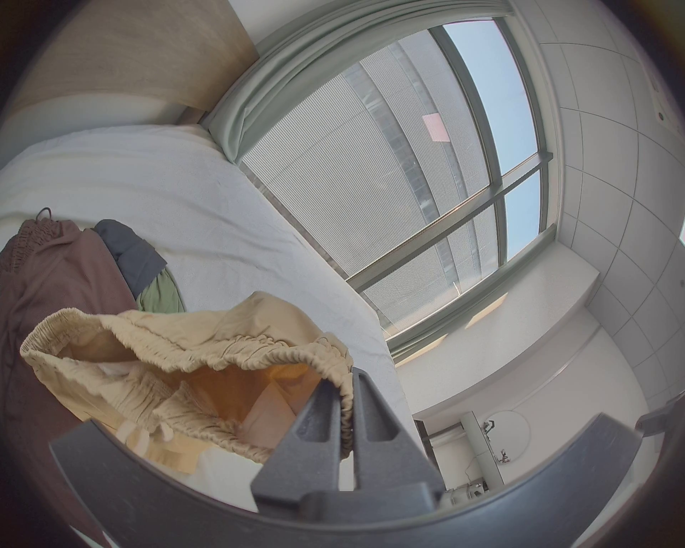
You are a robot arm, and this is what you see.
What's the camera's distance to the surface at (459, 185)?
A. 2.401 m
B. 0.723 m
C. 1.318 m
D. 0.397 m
C

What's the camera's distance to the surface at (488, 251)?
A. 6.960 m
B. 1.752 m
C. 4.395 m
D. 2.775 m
B

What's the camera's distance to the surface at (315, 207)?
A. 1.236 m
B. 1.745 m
A

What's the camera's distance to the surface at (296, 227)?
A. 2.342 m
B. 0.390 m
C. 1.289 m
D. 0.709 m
C

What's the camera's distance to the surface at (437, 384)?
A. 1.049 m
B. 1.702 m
B

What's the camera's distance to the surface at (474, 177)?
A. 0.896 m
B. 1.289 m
B

